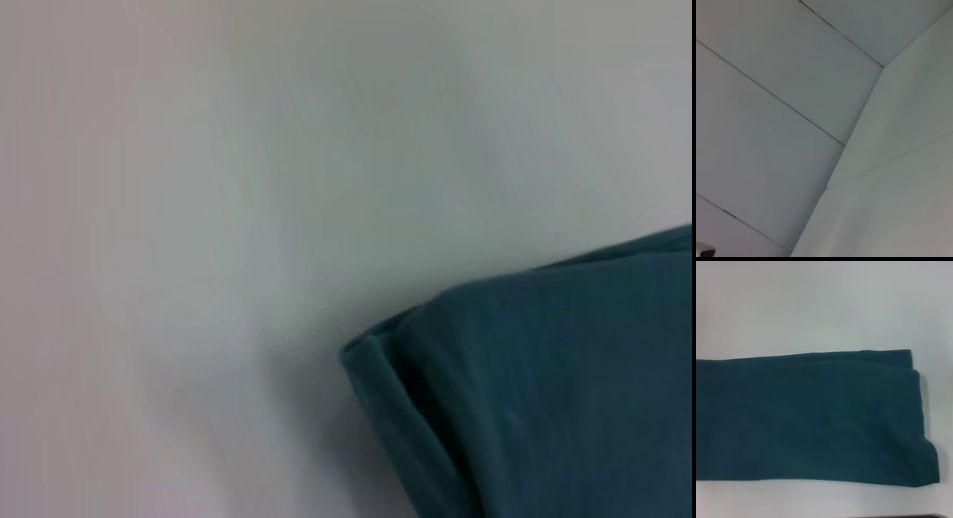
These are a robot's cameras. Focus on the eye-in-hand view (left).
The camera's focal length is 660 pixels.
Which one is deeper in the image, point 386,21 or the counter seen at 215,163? point 386,21
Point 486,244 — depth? about 0.276 meters
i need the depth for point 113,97 about 0.241 meters
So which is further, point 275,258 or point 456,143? point 456,143
